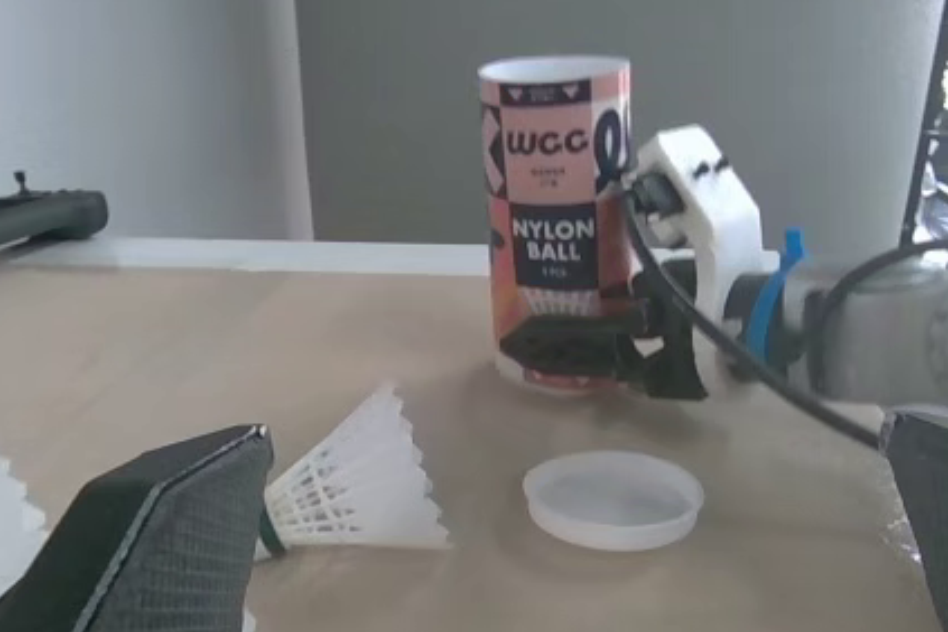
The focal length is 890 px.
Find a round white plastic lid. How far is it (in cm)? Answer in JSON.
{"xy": [606, 500], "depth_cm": 34.4}
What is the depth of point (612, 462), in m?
0.371
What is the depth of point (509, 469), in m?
0.372
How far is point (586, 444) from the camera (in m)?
0.392
